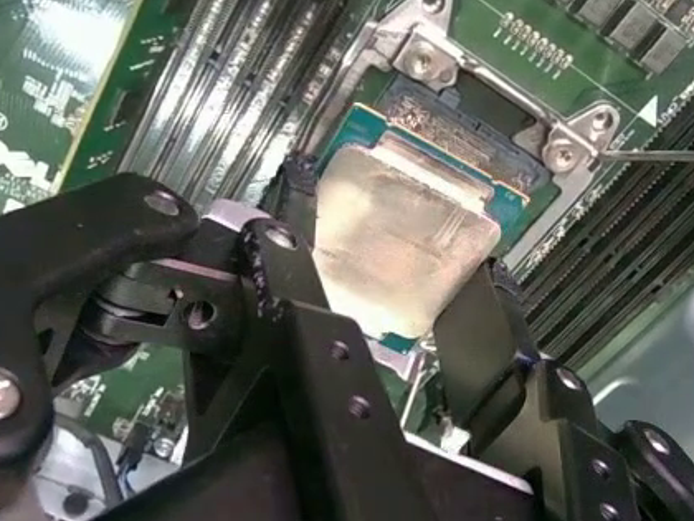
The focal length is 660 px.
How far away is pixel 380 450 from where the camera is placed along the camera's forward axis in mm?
73

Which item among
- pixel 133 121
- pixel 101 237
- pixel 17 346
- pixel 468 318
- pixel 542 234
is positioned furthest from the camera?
pixel 542 234

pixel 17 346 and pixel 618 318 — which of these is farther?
pixel 618 318

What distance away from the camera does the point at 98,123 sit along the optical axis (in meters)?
0.149

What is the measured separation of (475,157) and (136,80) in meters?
0.088

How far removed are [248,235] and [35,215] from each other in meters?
0.036

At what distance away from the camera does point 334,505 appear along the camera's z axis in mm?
64

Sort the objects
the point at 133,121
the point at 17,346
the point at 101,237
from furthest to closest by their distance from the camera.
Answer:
1. the point at 133,121
2. the point at 101,237
3. the point at 17,346

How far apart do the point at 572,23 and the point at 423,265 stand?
0.073 metres

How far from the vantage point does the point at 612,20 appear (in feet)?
0.530

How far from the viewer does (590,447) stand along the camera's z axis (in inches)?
3.81

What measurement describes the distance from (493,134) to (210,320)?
10.3 cm

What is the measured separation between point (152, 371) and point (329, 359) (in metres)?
0.159

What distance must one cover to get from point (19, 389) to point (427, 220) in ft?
0.319

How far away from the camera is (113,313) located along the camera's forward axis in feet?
0.318

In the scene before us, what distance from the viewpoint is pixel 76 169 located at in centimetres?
15.4

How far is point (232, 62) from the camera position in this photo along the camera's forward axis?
0.168 meters

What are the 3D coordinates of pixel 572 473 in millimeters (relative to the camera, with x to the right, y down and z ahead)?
(31, 29, 88)

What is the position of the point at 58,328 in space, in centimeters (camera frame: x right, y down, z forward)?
(-3.7, 0.9, 8.3)

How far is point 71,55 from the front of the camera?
17.0 centimetres

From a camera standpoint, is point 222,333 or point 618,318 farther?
point 618,318

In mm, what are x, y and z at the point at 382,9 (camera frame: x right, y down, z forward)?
(9, -61, 163)

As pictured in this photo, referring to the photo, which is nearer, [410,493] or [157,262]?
[410,493]
